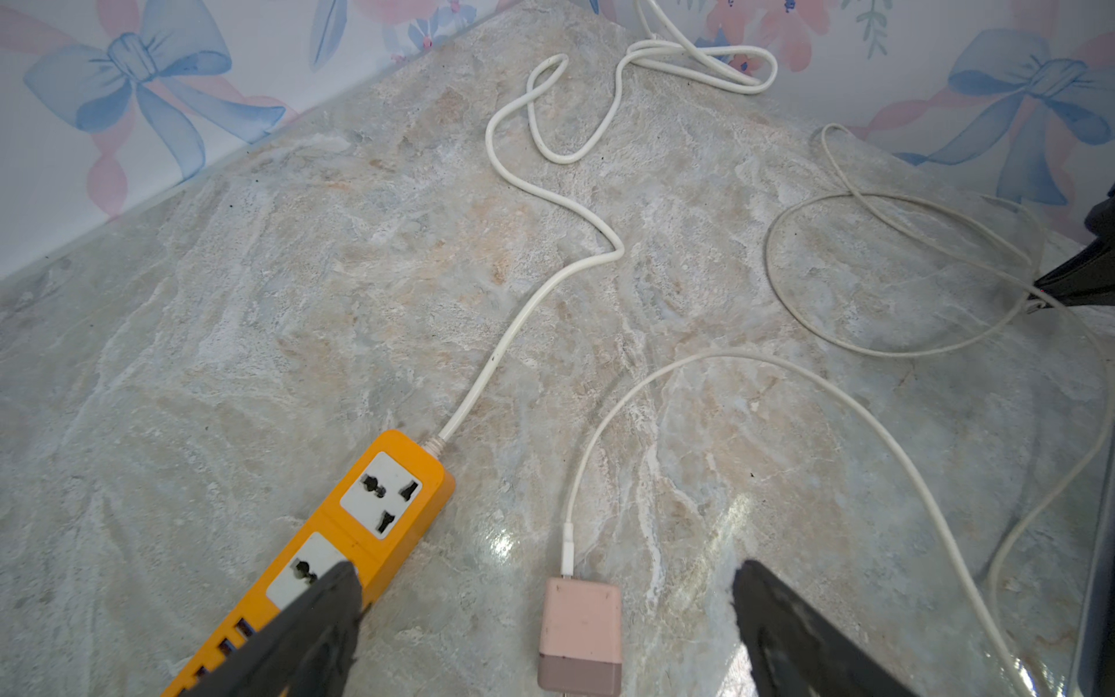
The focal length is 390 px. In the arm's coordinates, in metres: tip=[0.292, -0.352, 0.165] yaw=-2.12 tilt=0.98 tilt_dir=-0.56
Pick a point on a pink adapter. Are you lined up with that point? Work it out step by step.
Pink adapter: at (579, 633)
Where the gripper would land if it went straight down: (548, 584)
Gap right in the image: about 0.016 m
Gap up in the image: about -0.021 m
Image right, in the arm's axes = (cos(yaw), sin(yaw)) = (cos(-2.12), sin(-2.12)) = (-0.522, -0.853)
Image up, in the arm's axes = (-sin(yaw), cos(yaw)) = (0.853, -0.522)
Move = gap right * image right + gap up * image up = 0.016 * (-0.522, -0.853) + (-0.021) * (0.853, -0.522) = (-0.026, -0.003) m
Goal = tip + move = (0.292, -0.352) + (-0.026, -0.003) = (0.266, -0.355) m
Length of the move = sqrt((-0.026)^2 + (-0.003)^2) = 0.026 m
Lined up (within 0.02 m)? 0.026 >= 0.02, so no
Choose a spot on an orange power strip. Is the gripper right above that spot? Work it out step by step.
Orange power strip: at (367, 524)
Where the gripper would land if it went straight down: (548, 584)
Gap right in the image: about -0.099 m
Gap up in the image: about 0.027 m
Image right, in the arm's axes = (cos(yaw), sin(yaw)) = (cos(-2.12), sin(-2.12)) = (-0.522, -0.853)
Image up, in the arm's axes = (-sin(yaw), cos(yaw)) = (0.853, -0.522)
Move = gap right * image right + gap up * image up = -0.099 * (-0.522, -0.853) + 0.027 * (0.853, -0.522) = (0.075, 0.070) m
Goal = tip + move = (0.292, -0.352) + (0.075, 0.070) = (0.367, -0.282) m
Length of the move = sqrt(0.075^2 + 0.070^2) = 0.103 m
Lined up (within 0.02 m)? 0.103 >= 0.02, so no
